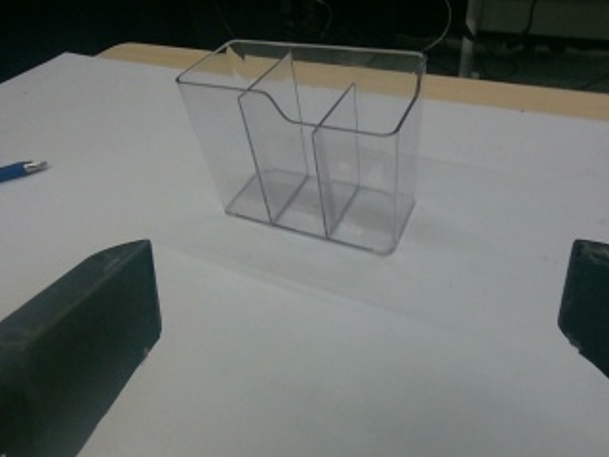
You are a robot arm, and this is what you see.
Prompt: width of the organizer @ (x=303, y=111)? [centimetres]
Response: 13.3 cm

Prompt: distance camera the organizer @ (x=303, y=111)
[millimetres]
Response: 269 mm

